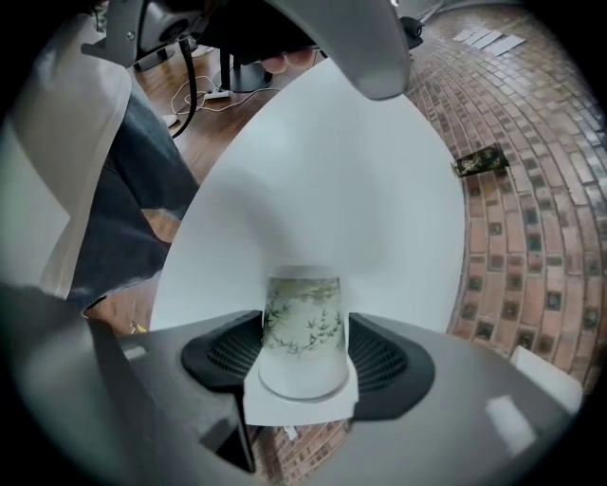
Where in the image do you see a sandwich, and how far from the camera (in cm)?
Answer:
I can't answer that: there isn't a sandwich in the photo.
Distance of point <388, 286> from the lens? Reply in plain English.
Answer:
In camera coordinates, point <388, 286> has a depth of 18.1 cm.
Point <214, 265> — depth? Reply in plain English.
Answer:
Seen from the camera, point <214, 265> lies at a depth of 11.5 cm.
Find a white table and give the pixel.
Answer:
<341, 180>
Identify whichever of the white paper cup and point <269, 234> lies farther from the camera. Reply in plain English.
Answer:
Comparing the white paper cup with point <269, 234>, the object at greater depth is point <269, 234>.
